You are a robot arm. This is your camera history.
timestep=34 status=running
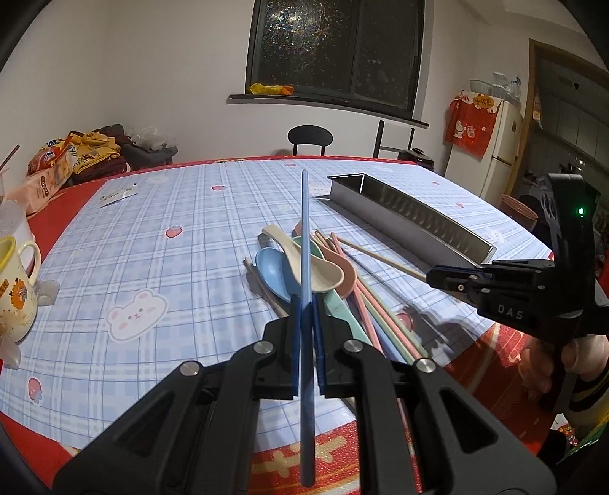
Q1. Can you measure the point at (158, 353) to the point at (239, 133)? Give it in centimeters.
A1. About 130.9 cm

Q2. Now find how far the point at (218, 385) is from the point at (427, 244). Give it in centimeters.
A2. About 28.1 cm

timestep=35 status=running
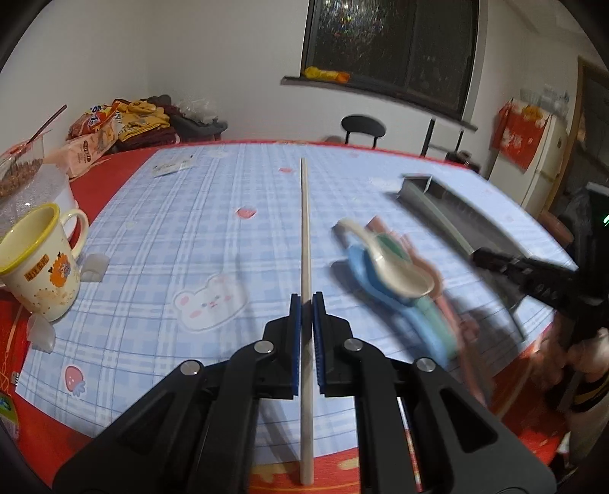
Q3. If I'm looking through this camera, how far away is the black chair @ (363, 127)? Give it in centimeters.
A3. About 113.1 cm

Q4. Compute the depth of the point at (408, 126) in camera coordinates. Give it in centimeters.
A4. About 135.5 cm

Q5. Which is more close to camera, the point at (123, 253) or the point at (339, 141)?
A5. The point at (123, 253)

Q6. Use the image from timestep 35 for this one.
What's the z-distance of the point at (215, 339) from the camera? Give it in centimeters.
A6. About 15.9 cm

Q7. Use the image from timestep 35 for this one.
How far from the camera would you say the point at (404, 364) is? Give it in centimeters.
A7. About 7.2 cm

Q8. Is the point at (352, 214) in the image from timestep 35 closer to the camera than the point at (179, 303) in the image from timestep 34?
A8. No

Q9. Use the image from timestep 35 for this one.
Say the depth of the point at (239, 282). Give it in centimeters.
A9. About 20.6 cm

